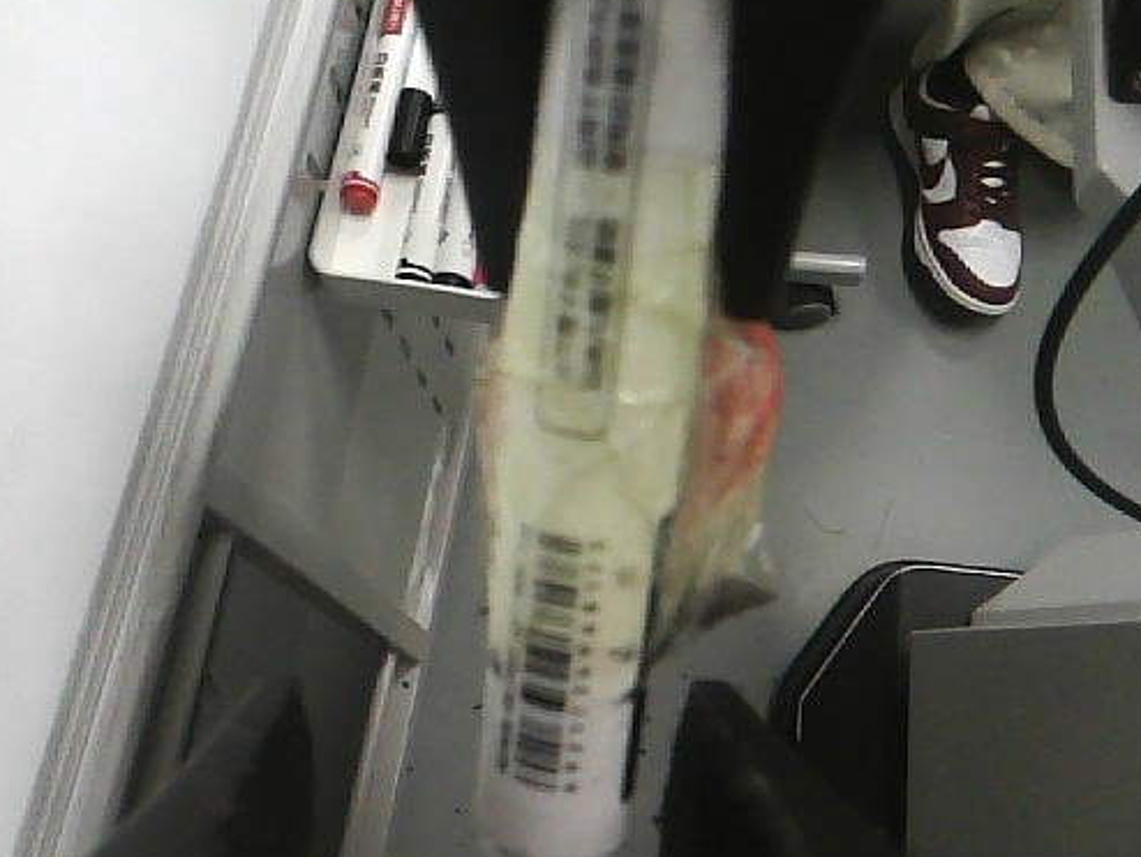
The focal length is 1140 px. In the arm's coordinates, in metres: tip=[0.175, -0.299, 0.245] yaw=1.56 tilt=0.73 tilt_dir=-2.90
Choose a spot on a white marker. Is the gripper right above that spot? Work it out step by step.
White marker: at (384, 68)
Going straight down, the gripper lands at: (486, 760)
Offset right in the picture ≈ -0.103 m
Offset up in the picture ≈ 0.301 m
Picture right, in the arm's axes = (cos(yaw), sin(yaw)) = (cos(1.56), sin(1.56)) = (0.011, 1.000)
Picture up, in the arm's axes = (-sin(yaw), cos(yaw)) = (-1.000, 0.011)
Move = offset right · picture right + offset up · picture up = -0.103 · (0.011, 1.000) + 0.301 · (-1.000, 0.011) = (-0.302, -0.100) m
Goal = tip + move = (0.175, -0.299) + (-0.302, -0.100) = (-0.127, -0.399) m
Distance to move = √((-0.302)² + (-0.100)²) = 0.318 m
Lined up (within 0.02 m)? 0.318 ≥ 0.02, so no
